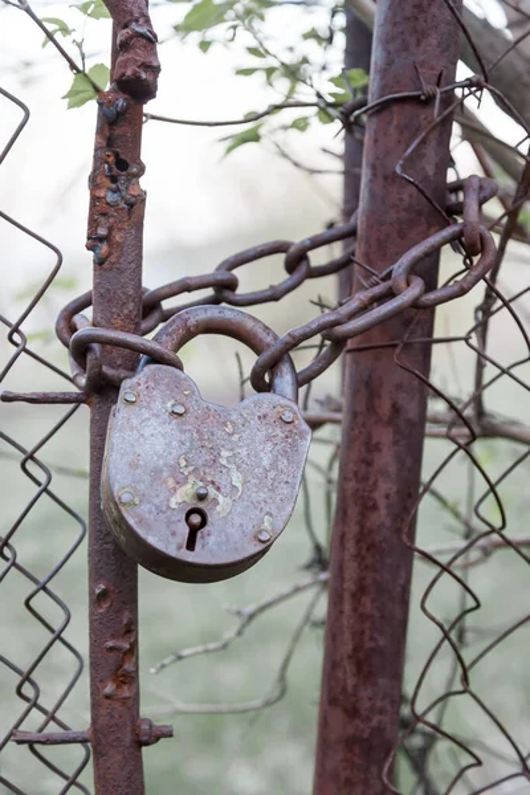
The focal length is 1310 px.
Prompt: the depth at the padlock shackle? Answer in a sentence.
Response: Seen from the camera, the padlock shackle lies at a depth of 49.4 cm.

Prompt: How far off is the padlock shackle at (233,330) from the padlock at (203,460)? Answer in a sentence.
Response: In the real scene, the padlock at (203,460) and the padlock shackle at (233,330) are separated by 5.8 cm, point to point.

Prompt: What's the range from the camera to the spot at pixel (395,558)? Answer in a sentence.
Response: The distance from the camera to the spot at pixel (395,558) is 60.6 cm.

Prompt: Along the optical axis, what's the offset from the spot at pixel (158,478) to the spot at pixel (436,213)? Answer in a sentence.
Response: Behind the spot at pixel (158,478), at a greater camera distance, sits the spot at pixel (436,213), by 13.1 cm.

Prompt: From the camera's point of view, is the spot at pixel (110,652) more than 30 cm away? (yes/no)
Response: Yes.

